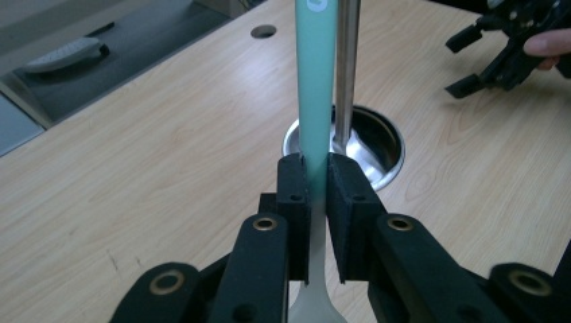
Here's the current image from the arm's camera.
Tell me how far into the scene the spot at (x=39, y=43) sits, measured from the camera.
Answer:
111cm, roughly.
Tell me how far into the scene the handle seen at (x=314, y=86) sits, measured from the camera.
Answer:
9cm, roughly.
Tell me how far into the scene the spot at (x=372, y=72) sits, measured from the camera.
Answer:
44cm, roughly.
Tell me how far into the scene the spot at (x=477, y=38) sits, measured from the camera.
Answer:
40cm, roughly.
